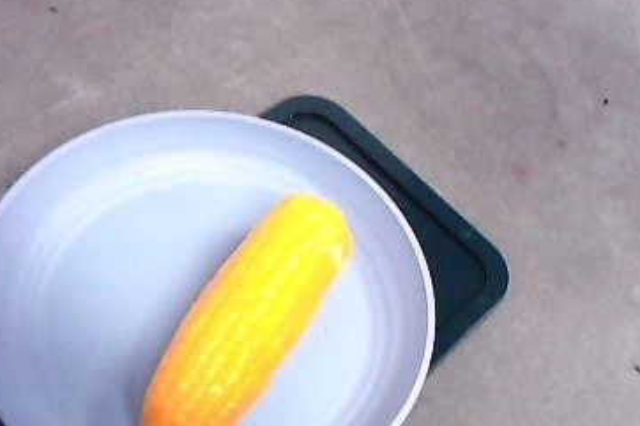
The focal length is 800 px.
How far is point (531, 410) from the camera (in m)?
0.410
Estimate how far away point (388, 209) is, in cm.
40.0
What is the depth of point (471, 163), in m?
0.475
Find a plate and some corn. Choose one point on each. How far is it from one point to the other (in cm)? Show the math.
Plate: pixel (64, 257), depth ≈ 37.0 cm
Corn: pixel (246, 324), depth ≈ 34.2 cm
Gap in the image plane ≈ 9.4 cm
Depth gap = 37.0 - 34.2 = 2.8 cm
Total distance = √(gap in the image plane² + depth gap²) = √(9.4² + 2.8²) = 9.8 cm
